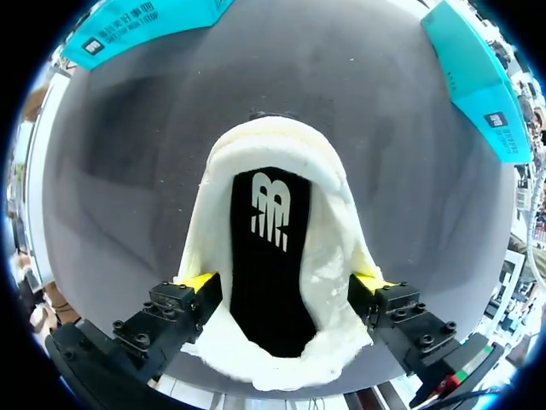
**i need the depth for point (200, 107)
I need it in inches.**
Roughly 6.0 inches.

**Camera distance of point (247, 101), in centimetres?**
Close to 15.7 centimetres.

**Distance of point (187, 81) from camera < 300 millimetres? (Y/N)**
Y

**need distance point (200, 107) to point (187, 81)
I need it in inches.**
The distance is about 1.9 inches.

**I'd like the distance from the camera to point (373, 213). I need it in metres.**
Roughly 0.180 metres.

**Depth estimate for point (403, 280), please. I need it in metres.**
Approximately 0.196 metres.

